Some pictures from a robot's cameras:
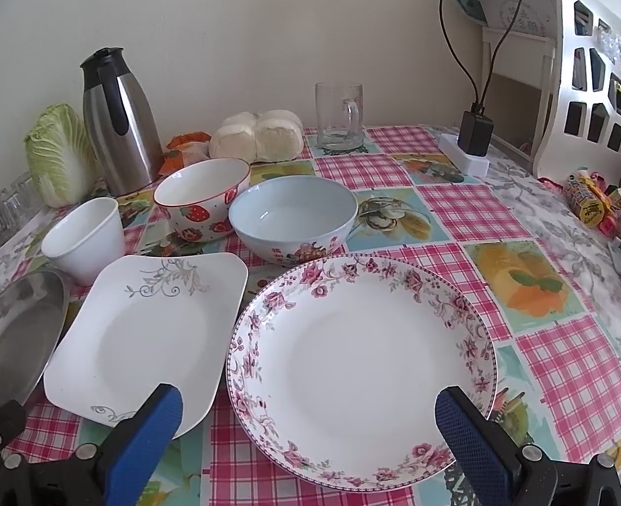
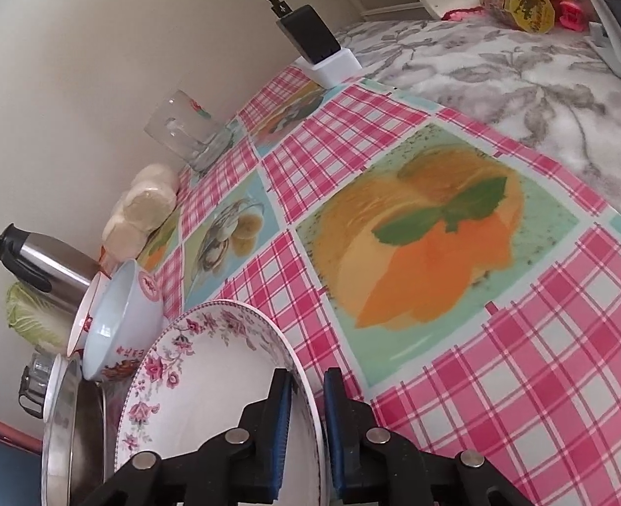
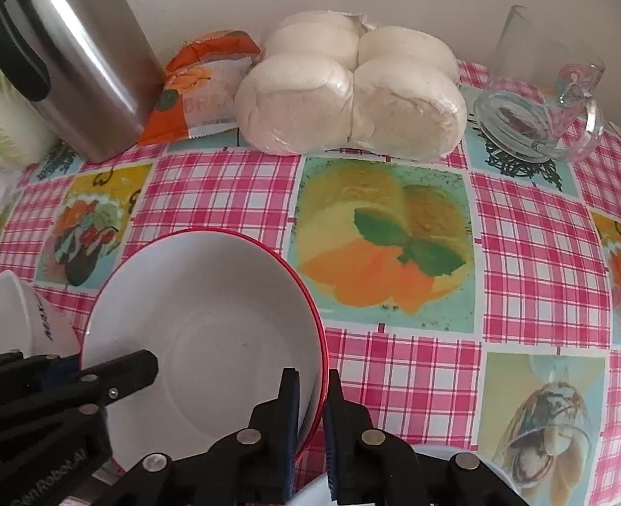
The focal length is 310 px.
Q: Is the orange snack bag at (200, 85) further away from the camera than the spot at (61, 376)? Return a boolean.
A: true
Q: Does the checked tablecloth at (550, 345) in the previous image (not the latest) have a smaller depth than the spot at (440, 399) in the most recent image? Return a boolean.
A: true
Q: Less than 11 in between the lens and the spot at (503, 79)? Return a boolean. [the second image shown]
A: true
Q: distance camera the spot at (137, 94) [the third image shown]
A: 8.7 in
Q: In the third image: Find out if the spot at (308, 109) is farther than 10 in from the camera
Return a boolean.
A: false
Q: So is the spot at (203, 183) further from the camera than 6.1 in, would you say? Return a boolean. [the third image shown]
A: true
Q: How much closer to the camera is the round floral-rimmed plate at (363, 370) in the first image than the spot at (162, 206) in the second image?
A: 8.1 in
